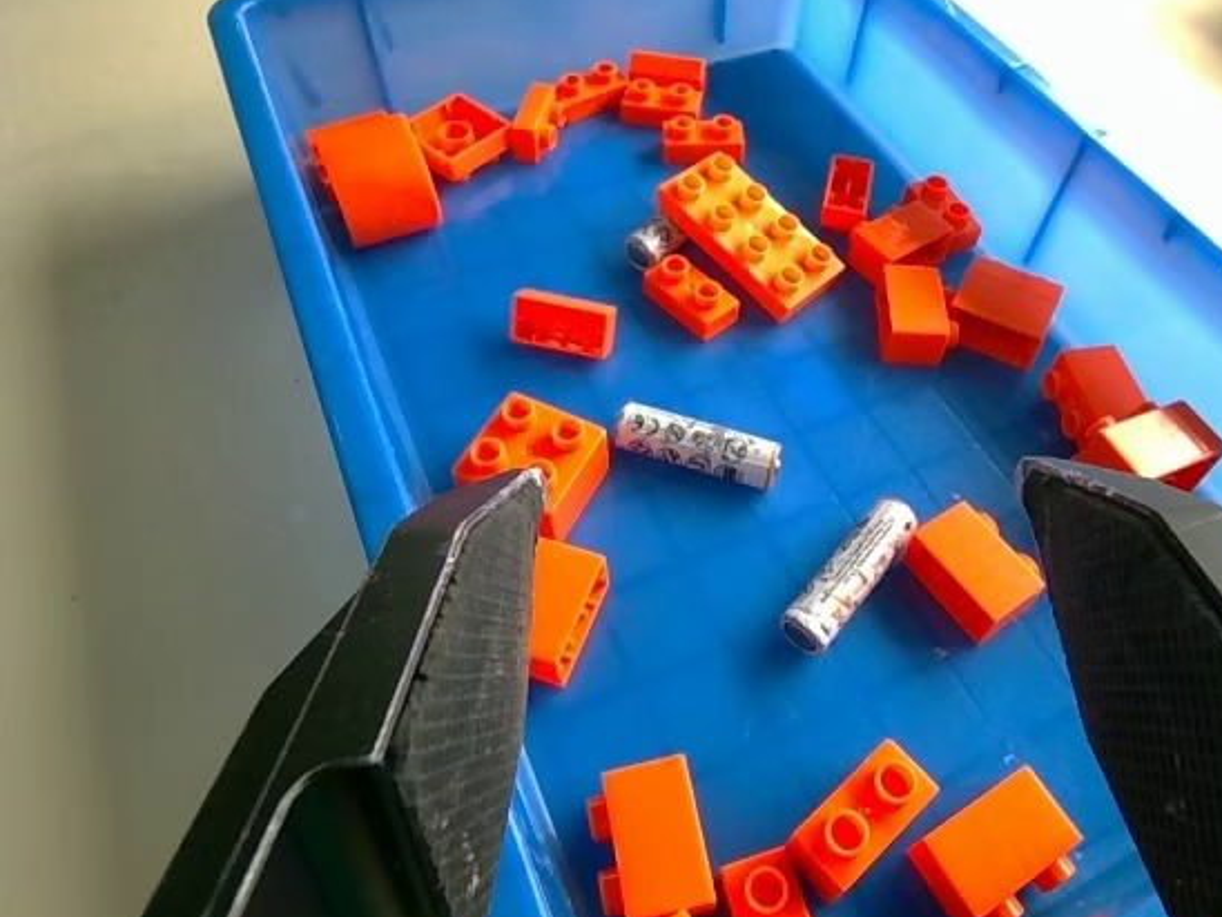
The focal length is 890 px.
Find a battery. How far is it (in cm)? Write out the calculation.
Pixel: (875, 545)
Opposite edges: (794, 643), (906, 507)
Size in pixels = √((906 − 794)² + (643 − 507)²) = 176 px
Real size ≈ 4.5 cm
Distance from the camera = focal length × real size / size in pixels = 890 × 4.5 / 176 = 22.8 cm
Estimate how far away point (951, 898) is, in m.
0.169
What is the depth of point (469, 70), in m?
0.315
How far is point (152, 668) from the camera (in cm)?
20.4
